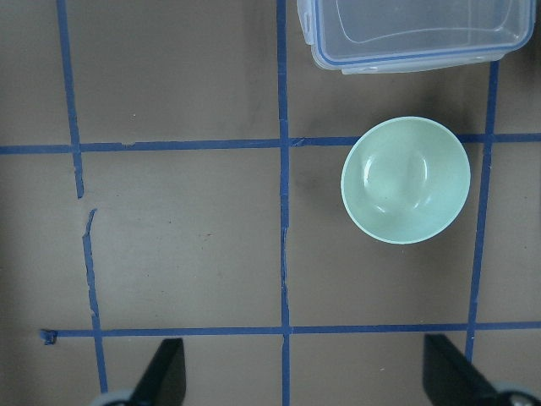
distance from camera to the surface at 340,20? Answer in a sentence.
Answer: From where the picture was taken, the surface at 340,20 is about 14.4 inches away.
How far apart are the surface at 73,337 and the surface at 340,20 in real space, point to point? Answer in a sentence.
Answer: As the crow flies, the surface at 73,337 to the surface at 340,20 is 19.6 inches.
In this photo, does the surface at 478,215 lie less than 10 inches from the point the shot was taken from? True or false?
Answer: False
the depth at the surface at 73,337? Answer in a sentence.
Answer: Relative to the camera, the surface at 73,337 sits at a depth of 20.3 inches.
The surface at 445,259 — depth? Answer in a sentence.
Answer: The estimated depth of the surface at 445,259 from the camera is 19.3 inches.
